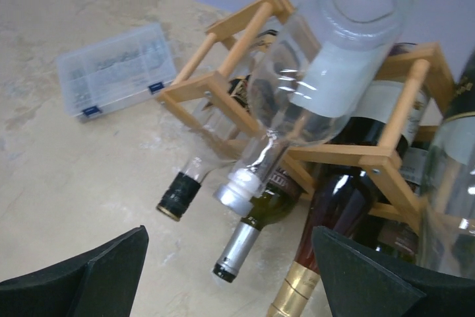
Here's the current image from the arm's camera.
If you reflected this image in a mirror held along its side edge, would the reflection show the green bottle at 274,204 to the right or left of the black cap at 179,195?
Left.
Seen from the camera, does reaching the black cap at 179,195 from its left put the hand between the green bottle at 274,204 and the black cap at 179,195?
No.
